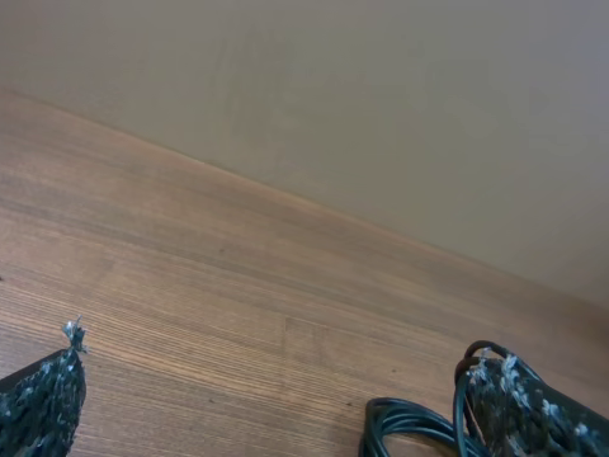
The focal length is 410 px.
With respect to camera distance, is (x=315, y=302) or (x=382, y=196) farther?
(x=382, y=196)

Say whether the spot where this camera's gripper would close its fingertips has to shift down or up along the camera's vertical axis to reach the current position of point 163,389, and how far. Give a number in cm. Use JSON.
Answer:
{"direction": "down", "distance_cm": 7.3}

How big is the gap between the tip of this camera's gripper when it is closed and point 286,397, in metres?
0.229

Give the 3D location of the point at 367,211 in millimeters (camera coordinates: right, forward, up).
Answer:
(98, 652, 27)

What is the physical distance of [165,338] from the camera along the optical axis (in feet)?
0.998

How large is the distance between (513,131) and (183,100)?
1.536 feet

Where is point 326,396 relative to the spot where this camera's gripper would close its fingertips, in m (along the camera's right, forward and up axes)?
(0.022, 0.227, -0.097)

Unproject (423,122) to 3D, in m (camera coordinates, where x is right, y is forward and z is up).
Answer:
(0.167, 0.588, 0.149)

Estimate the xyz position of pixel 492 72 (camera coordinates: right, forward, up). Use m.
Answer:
(0.252, 0.559, 0.208)

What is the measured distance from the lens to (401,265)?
571 millimetres

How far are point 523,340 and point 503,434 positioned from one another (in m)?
0.511

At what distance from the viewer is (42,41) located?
1.690 feet

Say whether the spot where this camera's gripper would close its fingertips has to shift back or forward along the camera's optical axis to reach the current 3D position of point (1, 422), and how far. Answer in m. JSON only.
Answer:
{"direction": "back", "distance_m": 0.029}

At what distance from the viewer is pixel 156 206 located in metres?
0.448

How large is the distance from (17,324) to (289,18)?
45.0 centimetres

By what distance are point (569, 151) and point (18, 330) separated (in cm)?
70.1

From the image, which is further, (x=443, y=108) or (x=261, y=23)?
(x=443, y=108)

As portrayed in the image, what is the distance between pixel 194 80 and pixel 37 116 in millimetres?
205

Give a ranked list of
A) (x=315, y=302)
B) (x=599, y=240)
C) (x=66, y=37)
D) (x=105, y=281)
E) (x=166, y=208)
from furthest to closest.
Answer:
(x=599, y=240) > (x=66, y=37) > (x=166, y=208) > (x=315, y=302) > (x=105, y=281)

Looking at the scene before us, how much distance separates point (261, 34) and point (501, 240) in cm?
49.1

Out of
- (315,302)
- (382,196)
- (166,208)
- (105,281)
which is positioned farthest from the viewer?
(382,196)

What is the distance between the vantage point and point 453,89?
0.568 meters

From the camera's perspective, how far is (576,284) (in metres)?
0.736

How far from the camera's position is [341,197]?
63.9 centimetres

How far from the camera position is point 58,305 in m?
0.289

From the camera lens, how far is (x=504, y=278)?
26.90 inches

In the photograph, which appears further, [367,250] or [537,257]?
[537,257]
